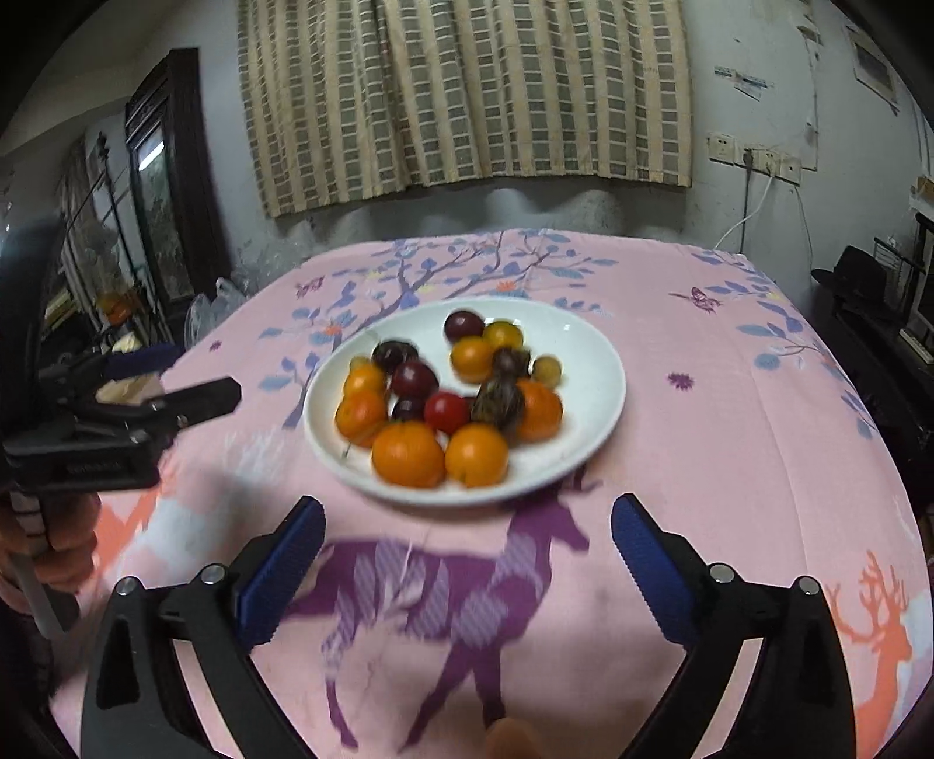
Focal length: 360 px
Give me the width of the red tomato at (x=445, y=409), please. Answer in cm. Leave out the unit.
2.8

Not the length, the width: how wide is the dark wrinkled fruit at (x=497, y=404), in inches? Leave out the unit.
1.2

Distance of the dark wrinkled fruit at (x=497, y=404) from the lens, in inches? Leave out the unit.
8.5

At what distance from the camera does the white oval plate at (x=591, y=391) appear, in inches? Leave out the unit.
10.7

